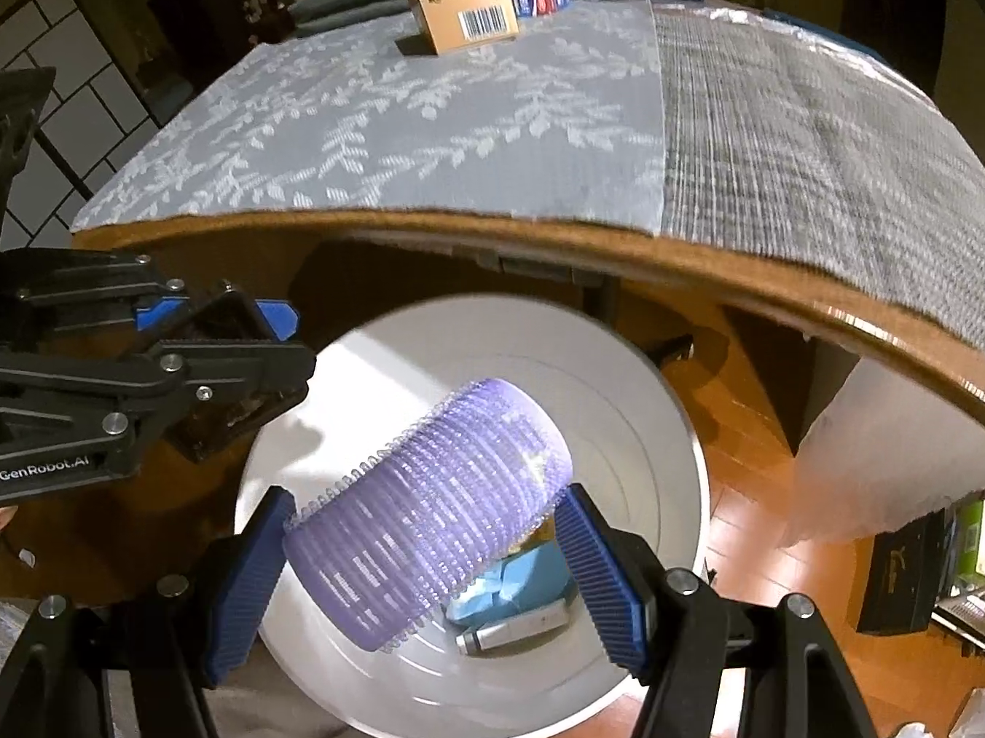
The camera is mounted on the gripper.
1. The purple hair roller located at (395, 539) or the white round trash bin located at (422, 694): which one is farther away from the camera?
It would be the white round trash bin.
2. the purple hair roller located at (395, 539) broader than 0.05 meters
No
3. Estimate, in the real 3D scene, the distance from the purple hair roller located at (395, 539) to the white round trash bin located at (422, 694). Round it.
My estimate is 9 inches.
